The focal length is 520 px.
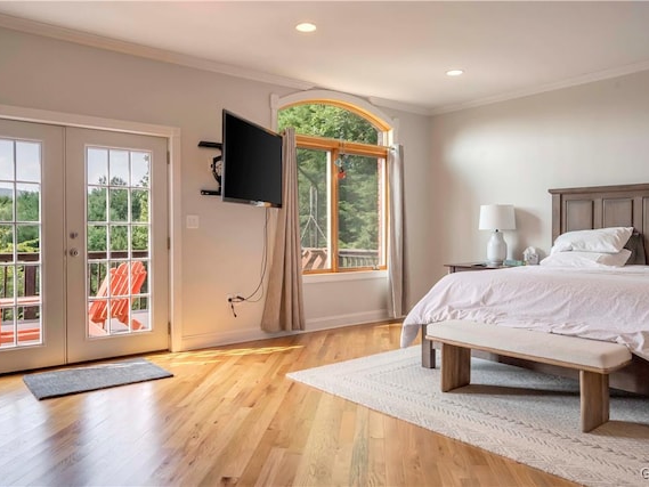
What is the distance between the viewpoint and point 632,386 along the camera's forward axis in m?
2.87

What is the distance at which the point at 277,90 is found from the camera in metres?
5.07

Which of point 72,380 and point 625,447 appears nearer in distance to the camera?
point 625,447

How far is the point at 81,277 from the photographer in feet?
13.1

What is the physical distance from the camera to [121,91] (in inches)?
162

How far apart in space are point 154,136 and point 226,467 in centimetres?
297

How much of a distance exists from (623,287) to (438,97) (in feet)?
11.5

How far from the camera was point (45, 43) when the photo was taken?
3782mm

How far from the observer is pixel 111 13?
3523mm

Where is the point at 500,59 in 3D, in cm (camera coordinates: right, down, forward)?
(154, -161, 456)

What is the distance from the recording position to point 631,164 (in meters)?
4.85

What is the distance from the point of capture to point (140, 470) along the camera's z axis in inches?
86.8

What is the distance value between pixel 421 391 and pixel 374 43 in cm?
269

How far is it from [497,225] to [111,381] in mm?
3964

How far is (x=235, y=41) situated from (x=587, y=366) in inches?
131

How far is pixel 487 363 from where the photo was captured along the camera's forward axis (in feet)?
13.1

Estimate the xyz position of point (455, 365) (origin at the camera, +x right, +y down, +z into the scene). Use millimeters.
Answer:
(836, 778, 3302)

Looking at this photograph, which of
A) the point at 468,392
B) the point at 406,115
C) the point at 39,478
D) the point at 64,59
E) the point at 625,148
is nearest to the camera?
the point at 39,478

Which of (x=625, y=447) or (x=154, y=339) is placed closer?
(x=625, y=447)

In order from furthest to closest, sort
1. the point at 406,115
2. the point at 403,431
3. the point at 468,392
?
1. the point at 406,115
2. the point at 468,392
3. the point at 403,431

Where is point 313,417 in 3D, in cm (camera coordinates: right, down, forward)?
(-6, 97, 286)

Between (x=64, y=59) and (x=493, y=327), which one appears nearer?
(x=493, y=327)

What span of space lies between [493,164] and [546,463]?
13.7 ft
